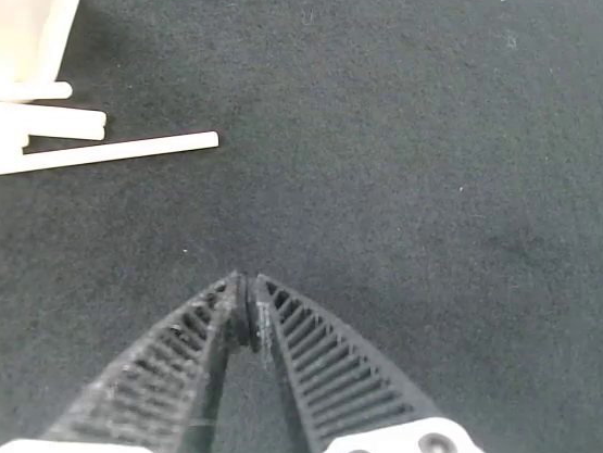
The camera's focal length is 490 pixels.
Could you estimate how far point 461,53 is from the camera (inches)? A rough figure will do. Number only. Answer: 9
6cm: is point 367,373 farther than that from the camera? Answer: Yep.
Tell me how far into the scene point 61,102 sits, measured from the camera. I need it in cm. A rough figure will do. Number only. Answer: 18
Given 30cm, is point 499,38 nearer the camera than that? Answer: Yep.
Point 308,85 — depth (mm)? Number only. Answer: 208
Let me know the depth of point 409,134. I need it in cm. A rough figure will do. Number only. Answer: 21
